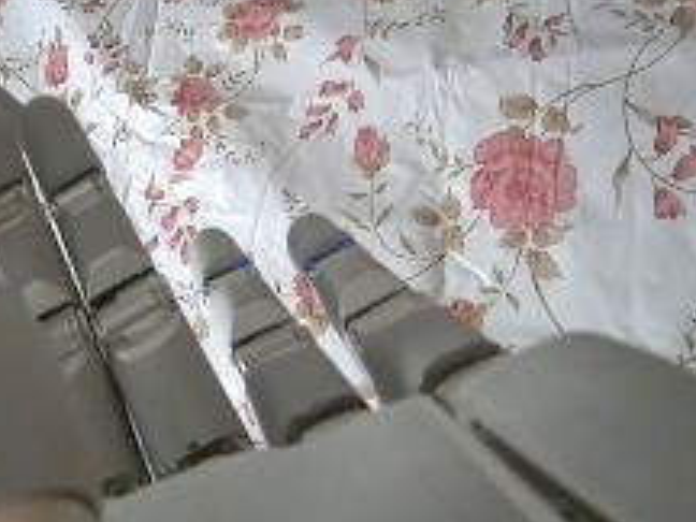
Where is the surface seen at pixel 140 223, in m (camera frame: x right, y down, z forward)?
(-0.229, -0.038, 0.766)

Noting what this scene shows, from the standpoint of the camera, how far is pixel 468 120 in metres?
0.701

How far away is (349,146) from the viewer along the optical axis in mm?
726

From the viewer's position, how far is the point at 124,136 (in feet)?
2.579

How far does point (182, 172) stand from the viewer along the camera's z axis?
75.7cm

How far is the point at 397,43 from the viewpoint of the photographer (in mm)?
732

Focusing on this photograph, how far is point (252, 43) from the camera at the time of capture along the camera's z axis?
0.775 metres

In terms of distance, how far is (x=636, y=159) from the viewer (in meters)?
0.659

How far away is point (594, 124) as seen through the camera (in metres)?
0.673

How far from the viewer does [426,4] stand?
73.9 cm

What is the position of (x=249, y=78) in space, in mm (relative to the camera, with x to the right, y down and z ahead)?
(-108, -177, 767)

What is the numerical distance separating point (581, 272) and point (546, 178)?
0.250 feet

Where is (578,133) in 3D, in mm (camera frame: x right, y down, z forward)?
(171, -94, 674)
